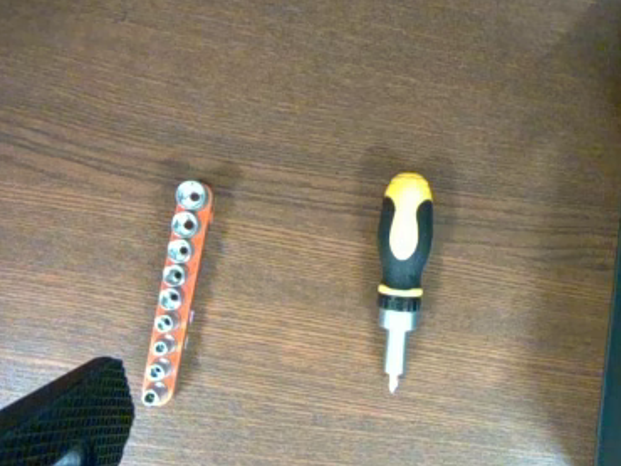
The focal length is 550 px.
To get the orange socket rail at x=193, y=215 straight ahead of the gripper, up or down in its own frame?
down
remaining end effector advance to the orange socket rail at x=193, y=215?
roughly 7.3 in
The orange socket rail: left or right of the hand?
left
